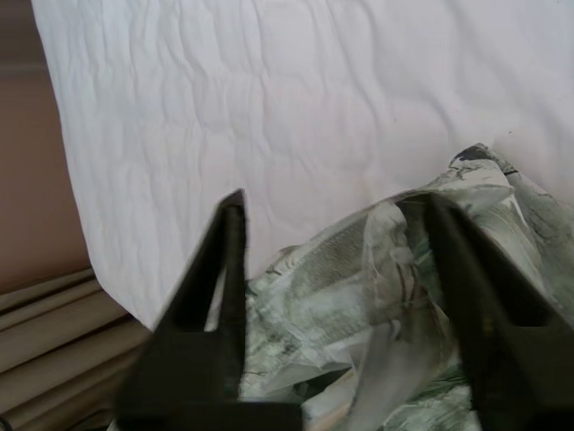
Q: Could you tell me how far apart pixel column 450, row 90 and the white sheet at column 281, row 85 really are? Round it.
A: Approximately 16 cm.
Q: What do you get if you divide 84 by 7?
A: 12
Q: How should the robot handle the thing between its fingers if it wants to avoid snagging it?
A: Grip a fold gently and lift slowly
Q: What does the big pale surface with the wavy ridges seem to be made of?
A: Quilted or wrinkled fabric
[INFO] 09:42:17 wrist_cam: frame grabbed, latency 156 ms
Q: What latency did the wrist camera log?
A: 156 ms
Q: what is distance of the white sheet at column 281, row 85 to the camera
Round it.
A: Approximately 37 cm.
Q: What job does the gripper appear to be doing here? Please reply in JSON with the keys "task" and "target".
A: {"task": "grasping or handling fabric on a bed-like surface", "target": "crumpled patterned cloth"}
